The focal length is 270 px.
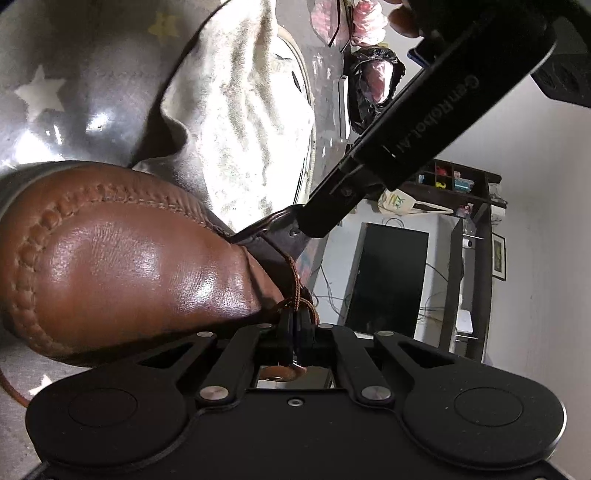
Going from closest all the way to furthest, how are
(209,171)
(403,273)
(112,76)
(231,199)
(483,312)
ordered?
1. (112,76)
2. (209,171)
3. (231,199)
4. (483,312)
5. (403,273)

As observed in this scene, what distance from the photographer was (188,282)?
94 mm

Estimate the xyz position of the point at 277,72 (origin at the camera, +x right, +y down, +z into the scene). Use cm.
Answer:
(-2.0, -17.6, 23.8)

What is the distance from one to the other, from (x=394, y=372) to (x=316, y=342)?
29 millimetres

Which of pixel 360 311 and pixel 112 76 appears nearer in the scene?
pixel 112 76

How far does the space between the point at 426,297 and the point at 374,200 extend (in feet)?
3.534

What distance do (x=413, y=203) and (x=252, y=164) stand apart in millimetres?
2460

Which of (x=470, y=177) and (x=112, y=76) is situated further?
(x=470, y=177)

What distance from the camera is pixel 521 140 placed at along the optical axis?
1670 mm

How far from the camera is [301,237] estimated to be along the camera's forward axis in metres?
0.152

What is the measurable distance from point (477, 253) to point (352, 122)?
219.6 centimetres

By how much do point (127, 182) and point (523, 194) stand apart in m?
3.294

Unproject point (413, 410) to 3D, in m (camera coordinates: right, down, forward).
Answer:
(0.024, 0.034, 0.046)

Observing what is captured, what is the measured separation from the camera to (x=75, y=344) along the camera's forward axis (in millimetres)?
59

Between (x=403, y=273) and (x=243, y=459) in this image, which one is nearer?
(x=243, y=459)

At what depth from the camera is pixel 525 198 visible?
214.0 cm

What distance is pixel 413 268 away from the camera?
7.437ft

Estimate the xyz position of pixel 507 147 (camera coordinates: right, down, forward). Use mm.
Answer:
(1904, -888, 1815)

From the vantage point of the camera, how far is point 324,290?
2399 millimetres

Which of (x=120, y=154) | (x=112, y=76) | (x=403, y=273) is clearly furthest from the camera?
(x=403, y=273)

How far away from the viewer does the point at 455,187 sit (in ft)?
7.362

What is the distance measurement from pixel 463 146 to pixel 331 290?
1819 millimetres

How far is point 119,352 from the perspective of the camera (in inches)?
2.86
